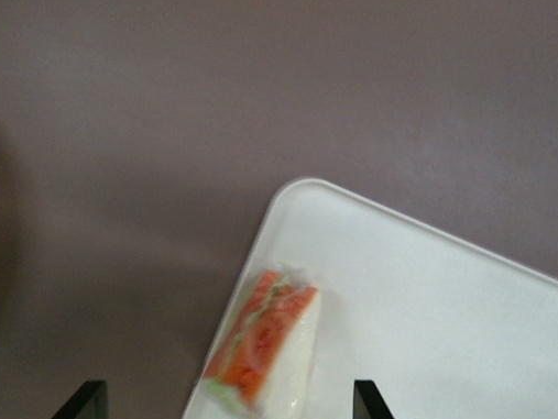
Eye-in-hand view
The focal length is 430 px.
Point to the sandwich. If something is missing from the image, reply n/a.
(267, 344)

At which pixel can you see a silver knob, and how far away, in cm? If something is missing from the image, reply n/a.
n/a

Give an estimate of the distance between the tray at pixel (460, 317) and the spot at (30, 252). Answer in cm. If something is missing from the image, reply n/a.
~38.0 cm.

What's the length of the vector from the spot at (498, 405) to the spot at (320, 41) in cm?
~33.3 cm.

